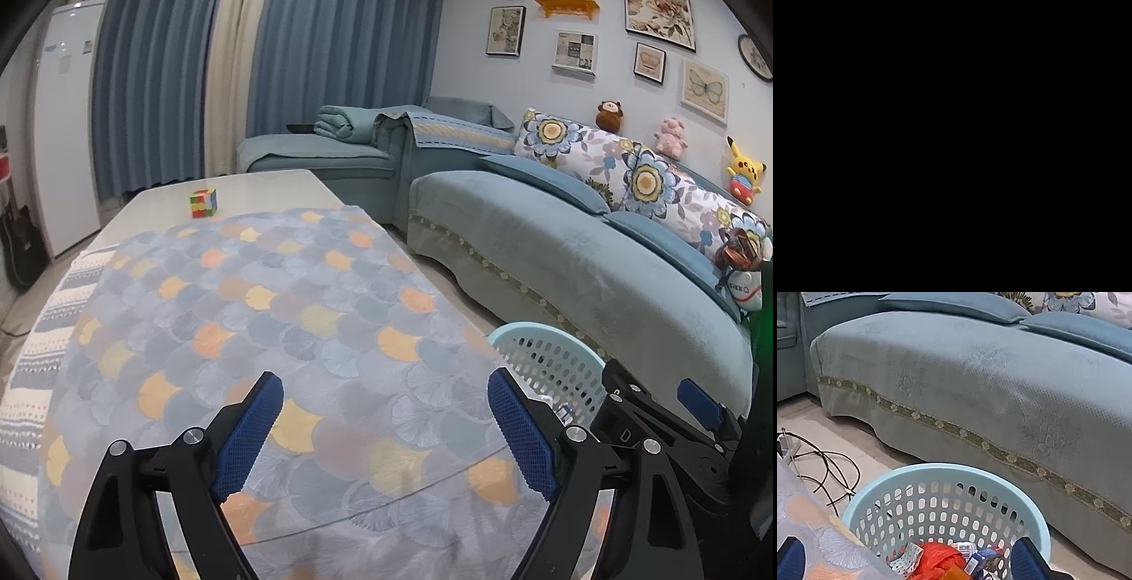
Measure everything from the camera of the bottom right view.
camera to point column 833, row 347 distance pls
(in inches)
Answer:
41 in
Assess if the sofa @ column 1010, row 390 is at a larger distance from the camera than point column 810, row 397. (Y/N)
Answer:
N
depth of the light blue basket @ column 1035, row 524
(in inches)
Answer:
15 in
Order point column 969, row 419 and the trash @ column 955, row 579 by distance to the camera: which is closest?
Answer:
the trash @ column 955, row 579
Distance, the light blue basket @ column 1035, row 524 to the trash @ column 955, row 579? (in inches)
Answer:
5 in
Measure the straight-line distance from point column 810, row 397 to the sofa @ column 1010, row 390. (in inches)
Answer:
45 in
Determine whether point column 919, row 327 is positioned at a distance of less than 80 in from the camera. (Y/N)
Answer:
Y
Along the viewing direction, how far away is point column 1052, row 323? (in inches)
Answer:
37 in
